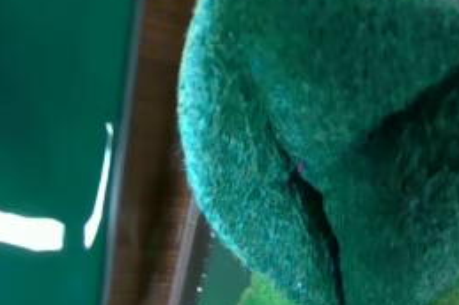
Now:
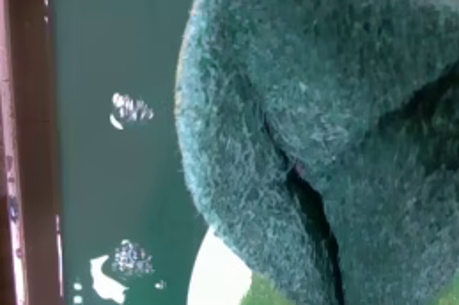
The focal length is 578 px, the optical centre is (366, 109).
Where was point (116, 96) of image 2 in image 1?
hidden
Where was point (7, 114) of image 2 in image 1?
hidden
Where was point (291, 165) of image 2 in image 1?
moved
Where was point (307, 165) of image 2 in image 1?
moved
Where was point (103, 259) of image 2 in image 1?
hidden
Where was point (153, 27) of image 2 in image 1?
hidden
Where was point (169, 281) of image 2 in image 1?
hidden
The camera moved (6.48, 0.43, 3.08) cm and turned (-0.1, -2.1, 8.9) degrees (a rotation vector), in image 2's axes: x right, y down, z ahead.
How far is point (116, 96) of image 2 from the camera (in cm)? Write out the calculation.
Match in image 1: hidden, so can't triangulate
Estimated depth: about 19.8 cm
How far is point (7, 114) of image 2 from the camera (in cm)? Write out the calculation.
Match in image 1: hidden, so can't triangulate
Estimated depth: about 18.7 cm
